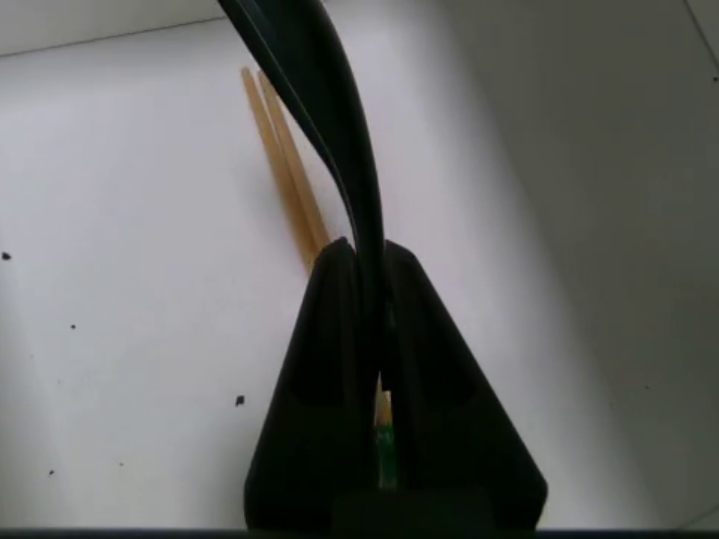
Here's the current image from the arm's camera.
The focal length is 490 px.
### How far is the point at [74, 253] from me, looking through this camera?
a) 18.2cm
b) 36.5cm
a) 18.2cm

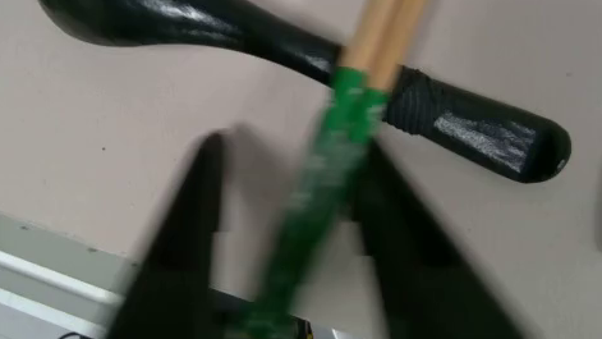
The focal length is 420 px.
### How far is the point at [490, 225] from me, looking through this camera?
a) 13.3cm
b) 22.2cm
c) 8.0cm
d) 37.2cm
a) 13.3cm

